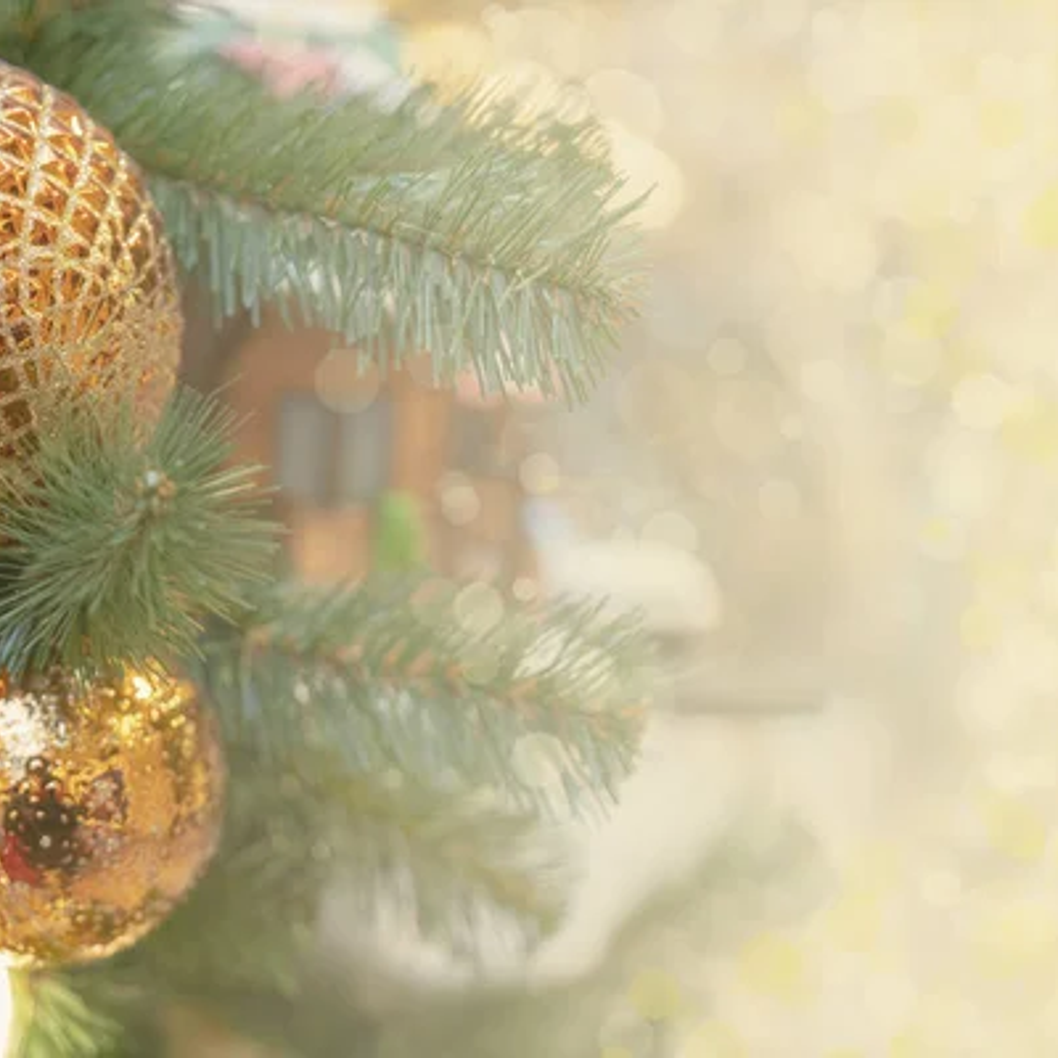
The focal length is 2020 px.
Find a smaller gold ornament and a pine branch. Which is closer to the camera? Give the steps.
Smaller gold ornament: pixel (46, 805), depth ~ 40.3 cm
Pine branch: pixel (440, 686), depth ~ 46.4 cm
Compare the depths: 40.3 < 46.4
Closer to the camera: smaller gold ornament
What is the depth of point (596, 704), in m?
0.456
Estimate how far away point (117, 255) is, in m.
0.391
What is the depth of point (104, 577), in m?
0.374
